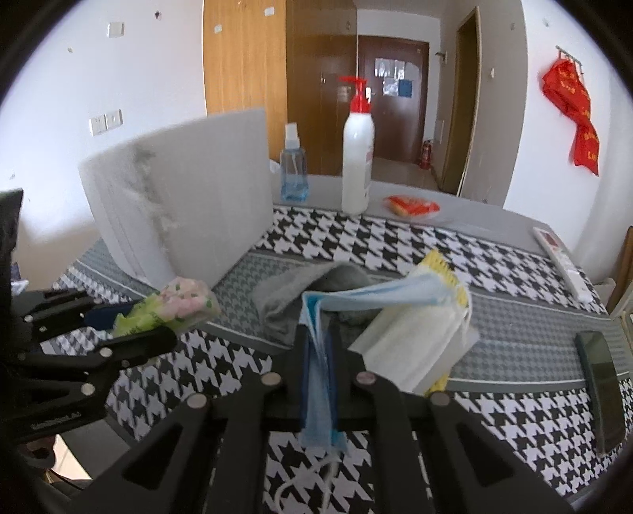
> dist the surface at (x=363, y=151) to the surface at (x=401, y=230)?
About 11.8 centimetres
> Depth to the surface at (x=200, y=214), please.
About 19.1 centimetres
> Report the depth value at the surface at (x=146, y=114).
About 86.1 centimetres
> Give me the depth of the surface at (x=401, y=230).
About 31.6 centimetres
